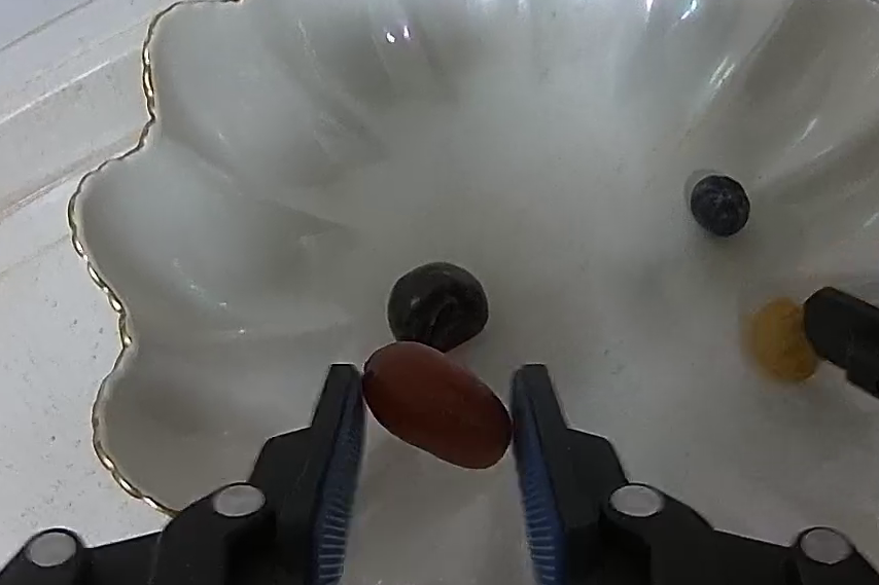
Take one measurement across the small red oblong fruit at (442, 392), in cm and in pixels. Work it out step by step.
Actual span ≈ 1.8 cm
Edge pixels: (414, 445), (458, 364)
Span in pixels = √((458 − 414)² + (445 − 364)²) = 92 px
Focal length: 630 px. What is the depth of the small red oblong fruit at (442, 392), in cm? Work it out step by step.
Distance from the camera = focal length × actual span ÷ span in pixels = 630 × 1.8 ÷ 92 = 12.3 cm
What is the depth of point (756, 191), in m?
0.219
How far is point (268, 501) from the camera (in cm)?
7.7
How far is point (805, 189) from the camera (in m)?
0.212
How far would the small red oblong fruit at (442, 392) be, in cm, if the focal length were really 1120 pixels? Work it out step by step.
Distance from the camera = focal length × actual span ÷ span in pixels = 1120 × 1.8 ÷ 92 = 21.9 cm
